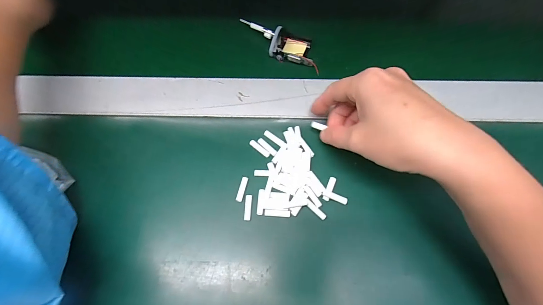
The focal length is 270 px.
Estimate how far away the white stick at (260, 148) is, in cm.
26.5
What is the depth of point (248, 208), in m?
0.242
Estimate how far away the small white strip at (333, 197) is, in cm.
24.4
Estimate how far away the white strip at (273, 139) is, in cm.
26.8
